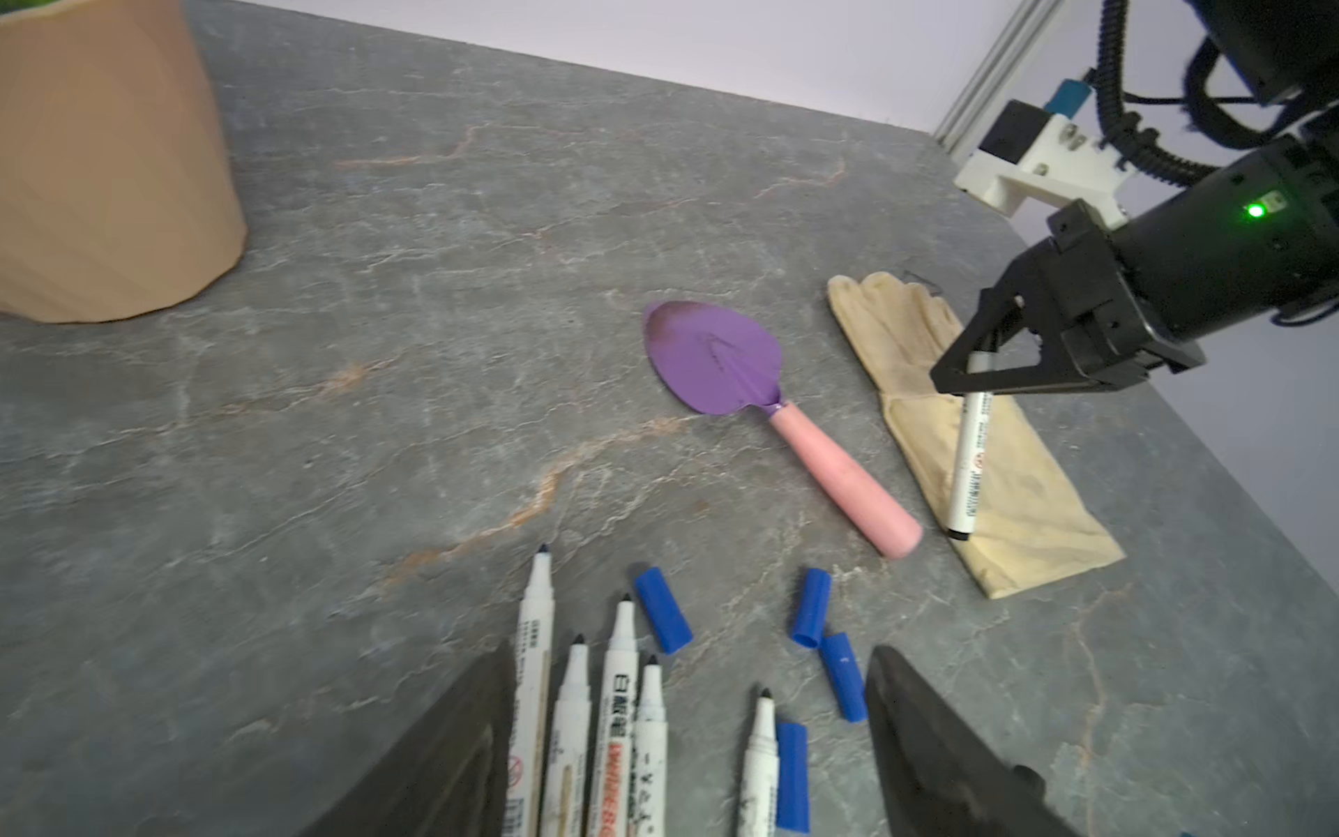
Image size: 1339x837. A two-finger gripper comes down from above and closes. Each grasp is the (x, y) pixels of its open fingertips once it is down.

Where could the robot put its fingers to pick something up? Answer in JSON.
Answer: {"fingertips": [[753, 635], [872, 636]]}

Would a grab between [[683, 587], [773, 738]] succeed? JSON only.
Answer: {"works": false, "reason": "misses"}

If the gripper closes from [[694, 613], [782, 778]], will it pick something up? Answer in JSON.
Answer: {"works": false, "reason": "slips"}

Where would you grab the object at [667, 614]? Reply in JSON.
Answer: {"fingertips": [[622, 560], [700, 669]]}

